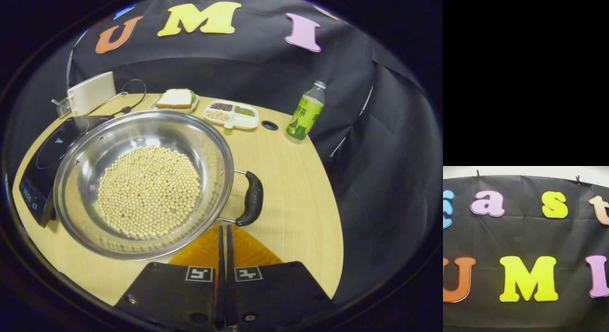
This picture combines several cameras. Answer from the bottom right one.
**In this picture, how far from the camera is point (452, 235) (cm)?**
99.9 cm

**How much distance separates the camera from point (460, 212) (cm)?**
105.8 cm

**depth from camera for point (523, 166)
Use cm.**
173.5 cm

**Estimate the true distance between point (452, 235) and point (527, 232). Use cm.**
48.7 cm

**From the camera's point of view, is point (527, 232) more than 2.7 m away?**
No

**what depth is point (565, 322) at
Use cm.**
93.2 cm

